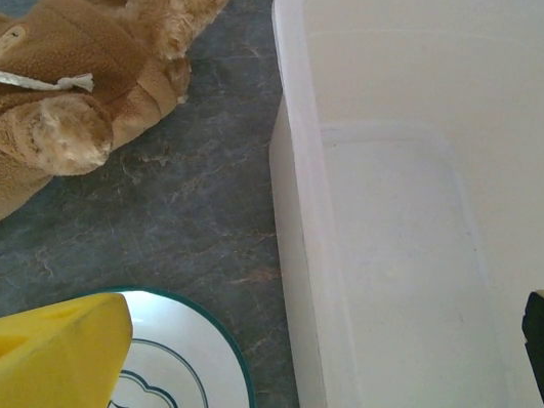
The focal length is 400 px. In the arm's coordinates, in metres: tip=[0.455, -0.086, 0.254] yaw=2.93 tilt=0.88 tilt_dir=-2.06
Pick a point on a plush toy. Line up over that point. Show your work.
Plush toy: pixel (92, 67)
Spot straight below the gripper: (230, 320)
Error right in the image: about -0.102 m
Error up in the image: about 0.144 m
Image right, in the arm's axes = (cos(yaw), sin(yaw)) = (cos(2.93), sin(2.93)) = (-0.978, 0.210)
Image up, in the arm's axes = (-sin(yaw), cos(yaw)) = (-0.210, -0.978)
Move = error right * image right + error up * image up = -0.102 * (-0.978, 0.210) + 0.144 * (-0.210, -0.978) = (0.070, -0.162) m
Goal = tip + move = (0.455, -0.086) + (0.070, -0.162) = (0.525, -0.248) m
Length of the move = sqrt(0.070^2 + (-0.162)^2) = 0.176 m
Already lined up (within 0.02 m)? 0.176 >= 0.02, so no
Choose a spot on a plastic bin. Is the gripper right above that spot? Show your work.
Plastic bin: pixel (461, 151)
Spot straight below the gripper: (230, 320)
Error right in the image: about 0.205 m
Error up in the image: about 0.151 m
Image right, in the arm's axes = (cos(yaw), sin(yaw)) = (cos(2.93), sin(2.93)) = (-0.978, 0.210)
Image up, in the arm's axes = (-sin(yaw), cos(yaw)) = (-0.210, -0.978)
Move = error right * image right + error up * image up = 0.205 * (-0.978, 0.210) + 0.151 * (-0.210, -0.978) = (-0.232, -0.105) m
Goal = tip + move = (0.455, -0.086) + (-0.232, -0.105) = (0.223, -0.191) m
Length of the move = sqrt((-0.232)^2 + (-0.105)^2) = 0.255 m
Lined up (within 0.02 m)? 0.255 >= 0.02, so no
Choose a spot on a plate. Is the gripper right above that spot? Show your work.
Plate: pixel (185, 362)
Spot straight below the gripper: (230, 320)
Error right in the image: about -0.030 m
Error up in the image: about -0.028 m
Image right, in the arm's axes = (cos(yaw), sin(yaw)) = (cos(2.93), sin(2.93)) = (-0.978, 0.210)
Image up, in the arm's axes = (-sin(yaw), cos(yaw)) = (-0.210, -0.978)
Move = error right * image right + error up * image up = -0.030 * (-0.978, 0.210) + (-0.028) * (-0.210, -0.978) = (0.035, 0.021) m
Goal = tip + move = (0.455, -0.086) + (0.035, 0.021) = (0.490, -0.065) m
Length of the move = sqrt(0.035^2 + 0.021^2) = 0.041 m
Lined up (within 0.02 m)? 0.041 >= 0.02, so no
